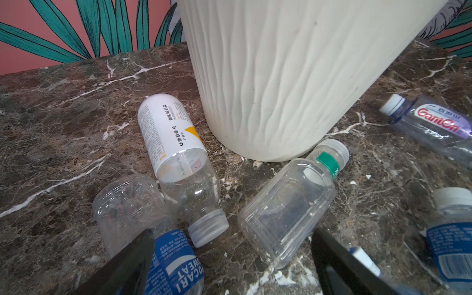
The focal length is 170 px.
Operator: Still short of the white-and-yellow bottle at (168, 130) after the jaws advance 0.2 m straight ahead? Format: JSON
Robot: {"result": false}
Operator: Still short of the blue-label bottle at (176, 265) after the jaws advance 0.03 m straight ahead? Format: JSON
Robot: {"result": false}
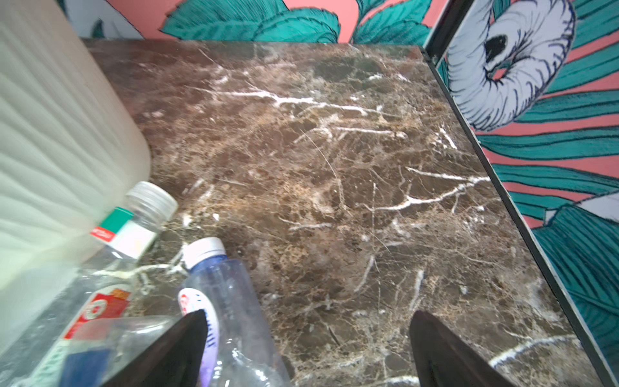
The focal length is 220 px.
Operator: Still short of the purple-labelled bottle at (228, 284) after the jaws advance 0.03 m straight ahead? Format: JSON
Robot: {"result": true}
